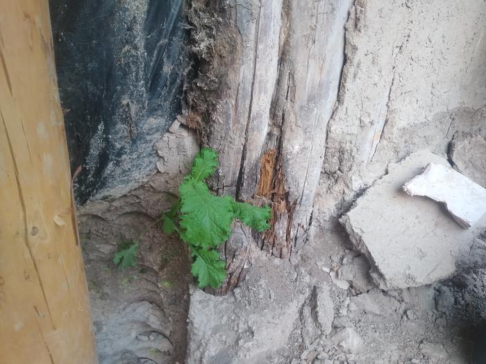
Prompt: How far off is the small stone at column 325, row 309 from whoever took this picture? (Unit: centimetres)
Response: 96

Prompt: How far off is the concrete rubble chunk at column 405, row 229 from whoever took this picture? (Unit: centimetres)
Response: 97

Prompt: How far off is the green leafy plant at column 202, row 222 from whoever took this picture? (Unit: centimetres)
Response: 85

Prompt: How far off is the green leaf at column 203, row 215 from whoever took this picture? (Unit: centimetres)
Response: 85

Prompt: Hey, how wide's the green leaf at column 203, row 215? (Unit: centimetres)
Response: 8

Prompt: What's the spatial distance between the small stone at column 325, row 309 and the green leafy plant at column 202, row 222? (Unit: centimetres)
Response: 26

